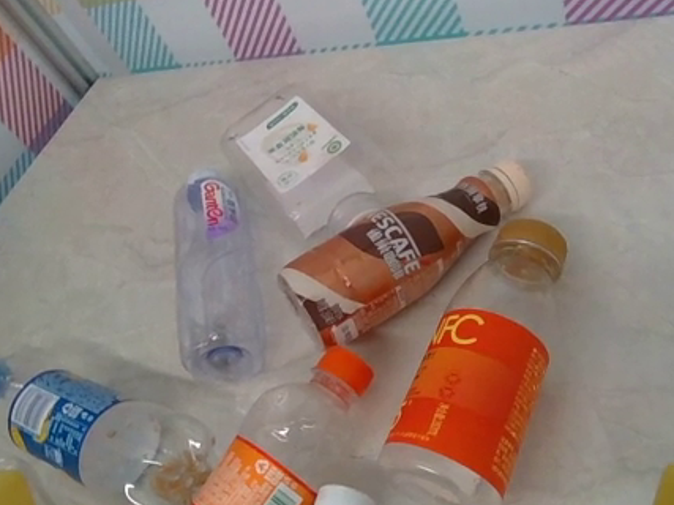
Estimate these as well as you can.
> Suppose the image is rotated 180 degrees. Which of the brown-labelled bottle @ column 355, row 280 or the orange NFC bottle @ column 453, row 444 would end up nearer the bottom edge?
the brown-labelled bottle
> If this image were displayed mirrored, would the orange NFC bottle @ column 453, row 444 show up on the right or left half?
left
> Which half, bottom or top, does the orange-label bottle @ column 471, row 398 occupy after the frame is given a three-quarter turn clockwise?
top
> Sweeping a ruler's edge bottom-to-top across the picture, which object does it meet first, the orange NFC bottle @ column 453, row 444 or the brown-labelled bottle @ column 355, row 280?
the orange NFC bottle
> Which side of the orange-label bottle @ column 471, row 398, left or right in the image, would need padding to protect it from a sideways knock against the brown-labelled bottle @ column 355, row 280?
left
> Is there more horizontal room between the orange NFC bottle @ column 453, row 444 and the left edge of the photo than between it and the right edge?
yes
